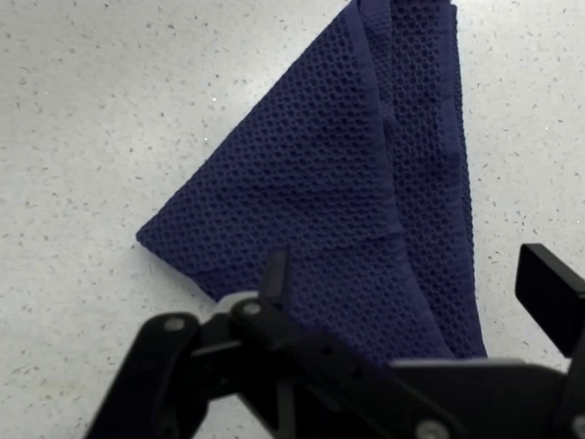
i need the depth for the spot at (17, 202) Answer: Roughly 249 millimetres from the viewpoint.
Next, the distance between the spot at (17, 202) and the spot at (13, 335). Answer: I get 71 millimetres.
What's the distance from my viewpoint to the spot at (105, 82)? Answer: The spot at (105, 82) sits about 254 millimetres away.
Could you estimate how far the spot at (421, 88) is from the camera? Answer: 239 millimetres, roughly.
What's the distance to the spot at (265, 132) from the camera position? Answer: It's 229 millimetres away.
